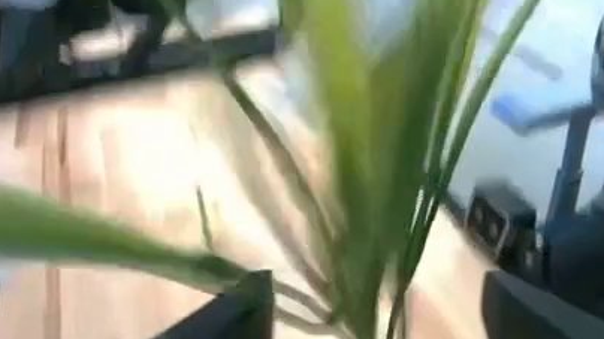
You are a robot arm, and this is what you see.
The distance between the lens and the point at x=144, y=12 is 282 mm.
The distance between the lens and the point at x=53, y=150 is 557 mm.
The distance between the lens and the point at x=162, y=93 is 665 mm.
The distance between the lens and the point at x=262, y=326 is 90 mm.
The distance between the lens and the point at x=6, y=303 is 411 mm.
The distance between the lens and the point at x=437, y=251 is 411 mm.
